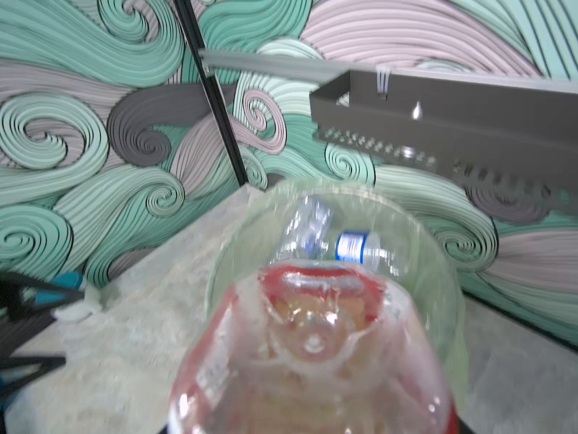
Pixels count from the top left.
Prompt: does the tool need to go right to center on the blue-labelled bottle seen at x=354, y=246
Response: yes

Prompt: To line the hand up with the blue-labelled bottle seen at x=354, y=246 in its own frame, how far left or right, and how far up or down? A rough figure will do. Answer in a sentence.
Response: The alignment correction needed for the blue-labelled bottle seen at x=354, y=246 in the gripper frame is 0.06 m to the right and 0.10 m down.

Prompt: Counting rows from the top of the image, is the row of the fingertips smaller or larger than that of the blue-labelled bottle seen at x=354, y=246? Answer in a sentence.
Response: The row number is larger for the fingertips.

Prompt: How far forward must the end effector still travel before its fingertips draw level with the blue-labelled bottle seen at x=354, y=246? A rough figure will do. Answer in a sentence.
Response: Ignoring sideways offset, the blue-labelled bottle seen at x=354, y=246 is ahead of the fingertips along the approach axis by 0.22 m.

